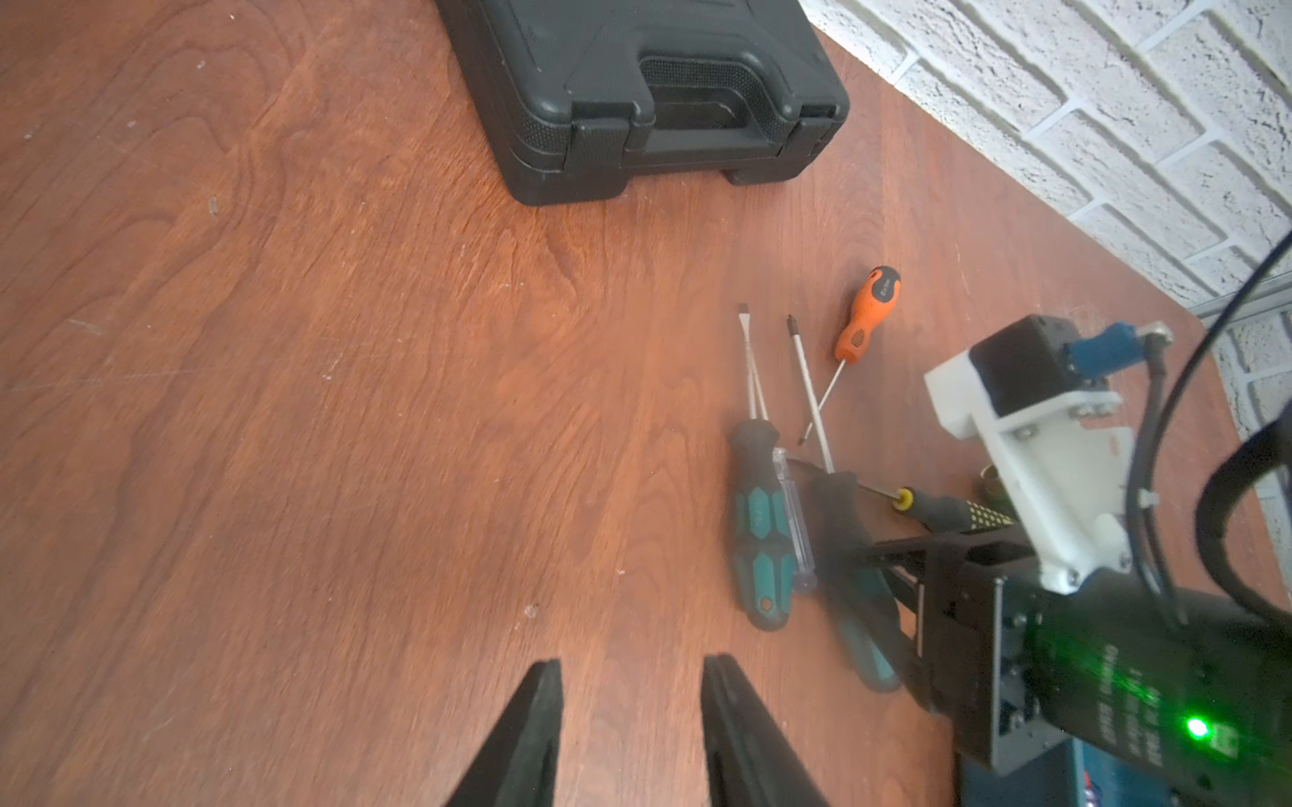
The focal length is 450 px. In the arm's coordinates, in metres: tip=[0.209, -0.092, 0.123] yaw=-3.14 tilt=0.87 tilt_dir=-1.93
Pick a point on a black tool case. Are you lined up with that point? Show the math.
Black tool case: at (616, 91)
Spot straight below the gripper: (533, 619)
Gap right in the picture ≈ 0.011 m
Gap up in the picture ≈ 0.226 m
Picture right, in the arm's axes = (cos(yaw), sin(yaw)) = (cos(-3.14), sin(-3.14)) = (-1.000, -0.002)
Picture up, in the arm's axes = (-sin(yaw), cos(yaw)) = (0.002, -1.000)
Move = gap right × picture right + gap up × picture up = 0.011 × (-1.000, -0.002) + 0.226 × (0.002, -1.000) = (-0.011, -0.226) m
Target = tip + move = (0.209, -0.092) + (-0.011, -0.226) = (0.198, -0.318) m
Length of the move = √((-0.011)² + (-0.226)²) = 0.226 m
Lined up (within 0.02 m)? 0.226 ≥ 0.02, so no
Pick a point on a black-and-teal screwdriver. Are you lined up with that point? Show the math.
Black-and-teal screwdriver: at (764, 561)
Spot straight below the gripper: (533, 619)
Gap right in the picture ≈ 0.106 m
Gap up in the picture ≈ 0.023 m
Picture right, in the arm's axes = (cos(yaw), sin(yaw)) = (cos(-3.14), sin(-3.14)) = (-1.000, -0.002)
Picture up, in the arm's axes = (-sin(yaw), cos(yaw)) = (0.002, -1.000)
Move = gap right × picture right + gap up × picture up = 0.106 × (-1.000, -0.002) + 0.023 × (0.002, -1.000) = (-0.106, -0.023) m
Target = tip + move = (0.209, -0.092) + (-0.106, -0.023) = (0.103, -0.115) m
Length of the move = √((-0.106)² + (-0.023)²) = 0.108 m
Lined up (within 0.02 m)? 0.108 ≥ 0.02, so no
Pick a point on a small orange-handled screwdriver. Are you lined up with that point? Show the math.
Small orange-handled screwdriver: at (877, 298)
Spot straight below the gripper: (533, 619)
Gap right in the picture ≈ 0.223 m
Gap up in the picture ≈ 0.192 m
Picture right, in the arm's axes = (cos(yaw), sin(yaw)) = (cos(-3.14), sin(-3.14)) = (-1.000, -0.002)
Picture up, in the arm's axes = (-sin(yaw), cos(yaw)) = (0.002, -1.000)
Move = gap right × picture right + gap up × picture up = 0.223 × (-1.000, -0.002) + 0.192 × (0.002, -1.000) = (-0.223, -0.192) m
Target = tip + move = (0.209, -0.092) + (-0.223, -0.192) = (-0.014, -0.284) m
Length of the move = √((-0.223)² + (-0.192)²) = 0.294 m
Lined up (within 0.02 m)? 0.294 ≥ 0.02, so no
